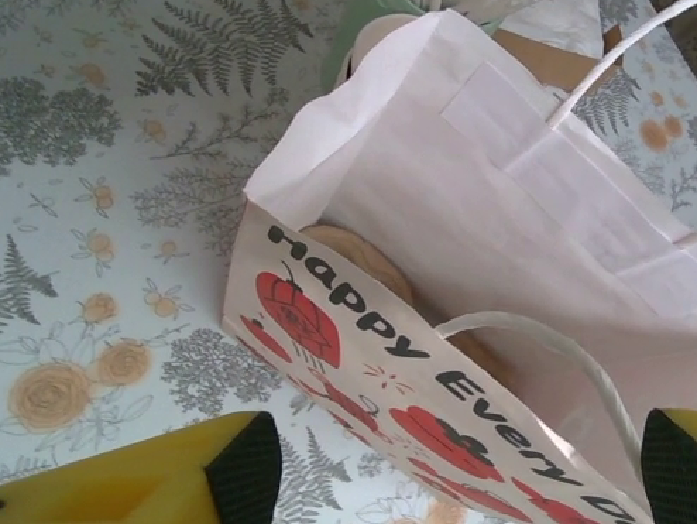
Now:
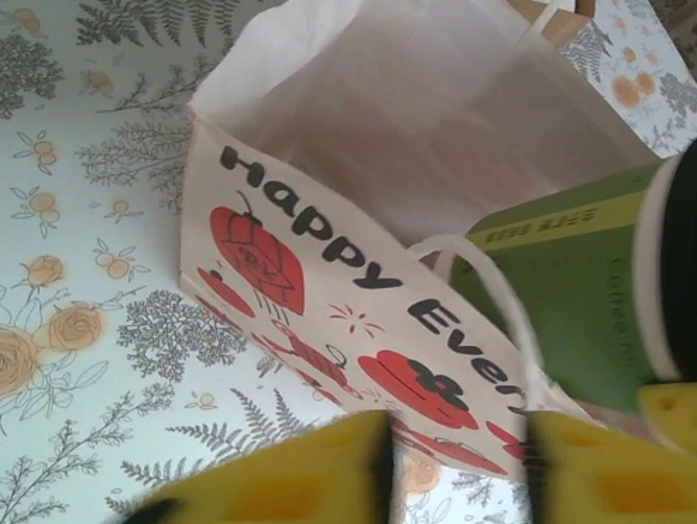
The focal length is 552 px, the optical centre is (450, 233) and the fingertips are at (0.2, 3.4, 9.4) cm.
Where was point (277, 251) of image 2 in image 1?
[315, 314]
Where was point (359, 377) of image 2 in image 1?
[389, 425]
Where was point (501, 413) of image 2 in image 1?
[525, 472]
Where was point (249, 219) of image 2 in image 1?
[291, 285]
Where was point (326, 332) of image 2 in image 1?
[359, 385]
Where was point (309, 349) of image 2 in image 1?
[343, 396]
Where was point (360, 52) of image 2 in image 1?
[398, 123]
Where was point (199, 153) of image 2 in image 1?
[249, 227]
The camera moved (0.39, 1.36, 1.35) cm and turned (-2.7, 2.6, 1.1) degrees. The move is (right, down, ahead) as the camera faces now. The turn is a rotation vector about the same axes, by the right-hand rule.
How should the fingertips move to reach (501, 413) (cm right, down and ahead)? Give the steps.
Match in image 1: (525, 472)
Lens distortion: small
Without the rotation = (525, 472) rotated by (2.7, -2.6, -1.1) degrees = (503, 439)
Shift in y = 439 - 413 = 26 px
Pixels from centre = 439 - 233 = 206 px
Depth = (focal length * move down - pixels from centre * move ahead) / shift = (552 * 1.36 - 206 * 1.35) / 26 = (750.72 - 278.1) / 26 = 472.62 / 26 = 18.2 cm
Right of the camera = (x - centre x) * depth / focal length = (501 - 450) * 18.2 / 552 = 1.7 cm
Down from the camera = (y - centre y) * depth / focal length = (413 - 233) * 18.2 / 552 = 5.9 cm
Offset = (right, down, depth) - fingertips = (1.7, 5.9, 18.2) - (0.2, 3.4, 9.4) = (1.5, 2.5, 8.8) cm
Between the fingers? no
